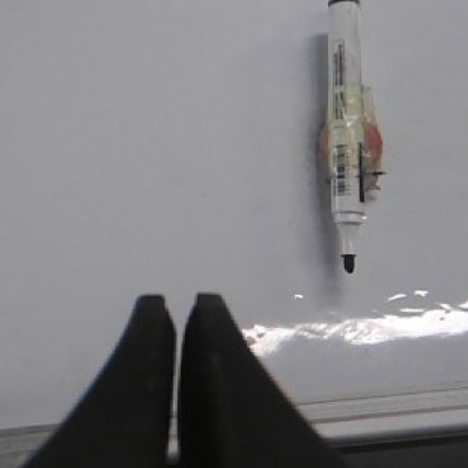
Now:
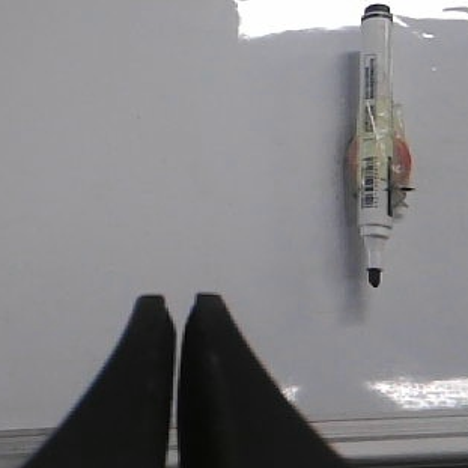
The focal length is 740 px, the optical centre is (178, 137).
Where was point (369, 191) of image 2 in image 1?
[341, 179]
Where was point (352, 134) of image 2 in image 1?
[323, 121]
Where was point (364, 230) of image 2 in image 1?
[338, 218]
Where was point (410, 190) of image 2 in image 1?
[381, 174]
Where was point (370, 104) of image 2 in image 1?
[340, 91]
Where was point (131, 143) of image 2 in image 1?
[104, 139]
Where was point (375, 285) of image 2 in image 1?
[350, 271]
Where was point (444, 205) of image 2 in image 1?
[416, 185]
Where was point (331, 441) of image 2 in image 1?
[312, 423]
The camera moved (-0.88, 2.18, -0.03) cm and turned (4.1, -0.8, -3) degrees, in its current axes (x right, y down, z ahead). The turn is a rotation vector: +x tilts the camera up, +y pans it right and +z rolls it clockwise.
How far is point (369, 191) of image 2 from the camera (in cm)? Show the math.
Match in image 1: (341, 179)
Lens distortion: small
Without the rotation = (341, 179) rotated by (-4.1, 0.8, 3) degrees = (349, 241)
Shift in y = 241 - 191 = 50 px
Pixels from centre = 241 - 137 = 104 px
Depth = (focal length * move down - pixels from centre * move ahead) / shift = (740 * 2.18 - 104 * (-0.03)) / 50 = (1613.2 - (-3.12)) / 50 = 1616.32 / 50 = 32.3 cm
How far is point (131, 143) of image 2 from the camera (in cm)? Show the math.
Match in image 1: (104, 139)
Lens distortion: small
Without the rotation = (104, 139) rotated by (-4.1, 0.8, 3) degrees = (113, 188)
Shift in y = 188 - 143 = 45 px
Pixels from centre = 188 - 137 = 51 px
Depth = (focal length * move down - pixels from centre * move ahead) / shift = (740 * 2.18 - 51 * (-0.03)) / 45 = (1613.2 - (-1.53)) / 45 = 1614.73 / 45 = 35.9 cm
